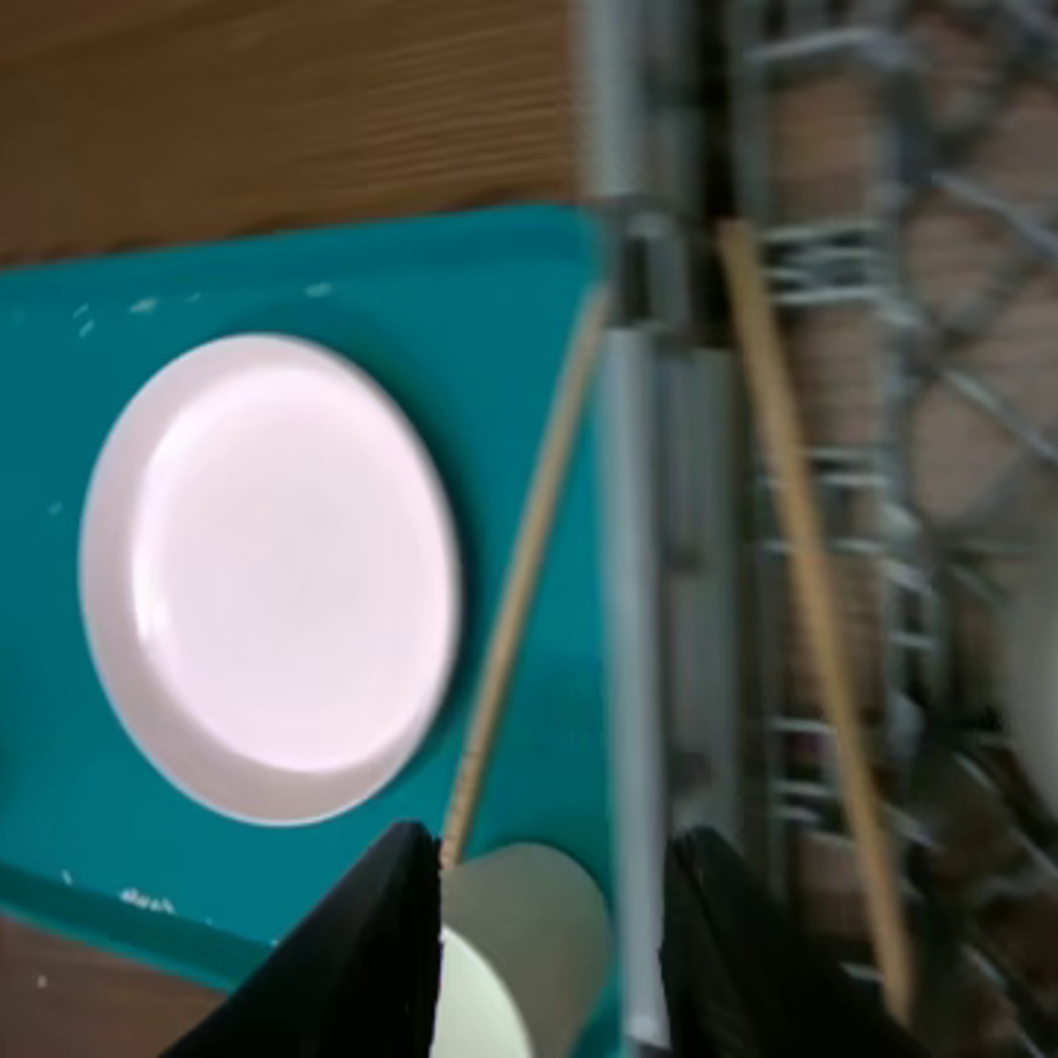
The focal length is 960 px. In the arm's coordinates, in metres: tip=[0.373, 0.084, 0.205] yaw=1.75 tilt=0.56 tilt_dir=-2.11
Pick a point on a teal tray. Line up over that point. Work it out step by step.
Teal tray: at (442, 295)
Going straight down, the gripper lands at: (848, 605)
Offset right in the picture ≈ -0.144 m
Offset up in the picture ≈ 0.100 m
Picture right, in the arm's axes = (cos(yaw), sin(yaw)) = (cos(1.75), sin(1.75)) = (-0.178, 0.984)
Picture up, in the arm's axes = (-sin(yaw), cos(yaw)) = (-0.984, -0.178)
Move = offset right × picture right + offset up × picture up = -0.144 × (-0.178, 0.984) + 0.100 × (-0.984, -0.178) = (-0.073, -0.159) m
New position = tip + move = (0.373, 0.084) + (-0.073, -0.159) = (0.300, -0.075) m
Length of the move = √((-0.073)² + (-0.159)²) = 0.175 m
Lined up before the move (within 0.02 m)? 0.175 ≥ 0.02, so no
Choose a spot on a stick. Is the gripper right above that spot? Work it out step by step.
Stick: at (774, 401)
Going straight down, the gripper lands at: (848, 605)
Offset right in the picture ≈ -0.017 m
Offset up in the picture ≈ 0.058 m
Picture right, in the arm's axes = (cos(yaw), sin(yaw)) = (cos(1.75), sin(1.75)) = (-0.178, 0.984)
Picture up, in the arm's axes = (-sin(yaw), cos(yaw)) = (-0.984, -0.178)
Move = offset right × picture right + offset up × picture up = -0.017 × (-0.178, 0.984) + 0.058 × (-0.984, -0.178) = (-0.054, -0.027) m
New position = tip + move = (0.373, 0.084) + (-0.054, -0.027) = (0.319, 0.057) m
Length of the move = √((-0.054)² + (-0.027)²) = 0.060 m
Lined up (within 0.02 m)? 0.060 ≥ 0.02, so no
